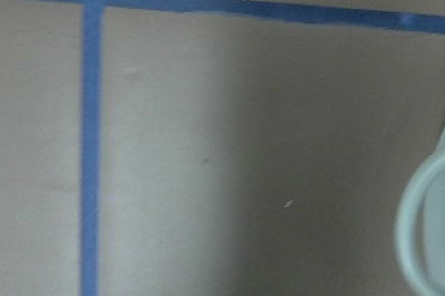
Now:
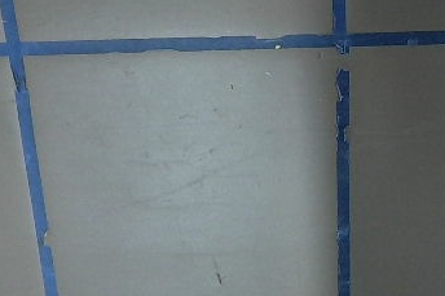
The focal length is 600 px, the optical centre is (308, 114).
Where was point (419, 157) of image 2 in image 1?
out of view
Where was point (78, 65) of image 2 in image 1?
out of view
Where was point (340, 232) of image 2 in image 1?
out of view
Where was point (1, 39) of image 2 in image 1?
out of view
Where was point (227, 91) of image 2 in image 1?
out of view
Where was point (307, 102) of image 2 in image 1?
out of view
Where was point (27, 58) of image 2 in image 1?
out of view
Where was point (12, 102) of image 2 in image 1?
out of view
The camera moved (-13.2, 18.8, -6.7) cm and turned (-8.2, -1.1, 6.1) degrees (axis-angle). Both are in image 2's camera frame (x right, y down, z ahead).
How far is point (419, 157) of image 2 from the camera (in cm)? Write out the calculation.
In image 1: out of view, so can't triangulate
Estimated depth ~ 46.9 cm
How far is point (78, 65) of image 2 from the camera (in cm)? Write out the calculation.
In image 1: out of view, so can't triangulate
Estimated depth ~ 44.3 cm
